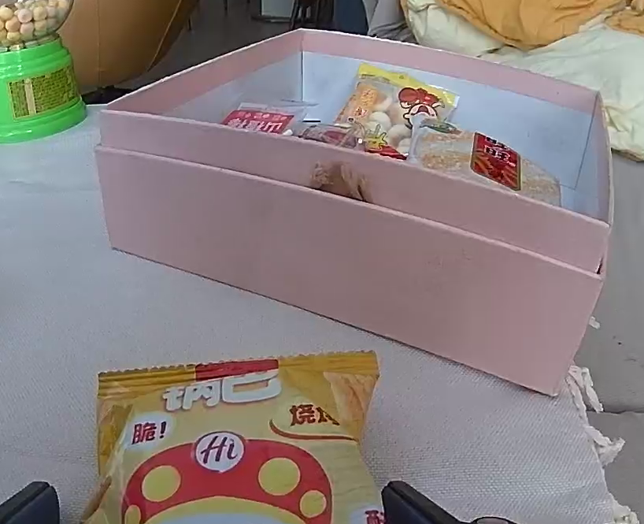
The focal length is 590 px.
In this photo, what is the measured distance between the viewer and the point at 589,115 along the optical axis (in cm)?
31.9

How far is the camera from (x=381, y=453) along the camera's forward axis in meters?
0.17

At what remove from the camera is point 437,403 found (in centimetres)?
18.9

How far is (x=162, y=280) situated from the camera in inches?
9.23

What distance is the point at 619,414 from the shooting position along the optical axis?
0.33m

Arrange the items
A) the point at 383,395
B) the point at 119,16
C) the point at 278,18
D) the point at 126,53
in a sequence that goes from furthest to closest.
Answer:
the point at 278,18 > the point at 126,53 > the point at 119,16 > the point at 383,395

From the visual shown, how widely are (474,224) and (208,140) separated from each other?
0.10 m

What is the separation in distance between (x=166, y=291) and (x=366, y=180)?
0.307ft

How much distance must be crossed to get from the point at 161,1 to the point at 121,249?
1345 mm

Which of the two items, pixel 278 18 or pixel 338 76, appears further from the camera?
pixel 278 18

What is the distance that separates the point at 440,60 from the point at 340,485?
0.30 m

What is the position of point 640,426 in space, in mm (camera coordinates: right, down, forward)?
(201, 91, 315)

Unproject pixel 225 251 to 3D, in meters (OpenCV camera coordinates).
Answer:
(-0.037, -0.004, 0.226)

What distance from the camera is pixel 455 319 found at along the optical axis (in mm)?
196

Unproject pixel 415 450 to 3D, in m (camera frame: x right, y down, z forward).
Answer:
(0.030, 0.056, 0.171)

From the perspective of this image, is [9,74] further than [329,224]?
Yes

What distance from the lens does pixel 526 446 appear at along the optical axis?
0.18 metres

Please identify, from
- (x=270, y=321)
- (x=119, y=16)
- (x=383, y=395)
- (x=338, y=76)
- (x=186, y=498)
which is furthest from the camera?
(x=119, y=16)

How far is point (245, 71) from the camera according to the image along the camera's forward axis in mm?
318

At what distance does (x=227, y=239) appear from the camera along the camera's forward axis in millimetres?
222

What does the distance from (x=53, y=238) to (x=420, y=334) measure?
17.3 cm

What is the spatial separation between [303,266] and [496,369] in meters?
0.08

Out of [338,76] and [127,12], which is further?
[127,12]
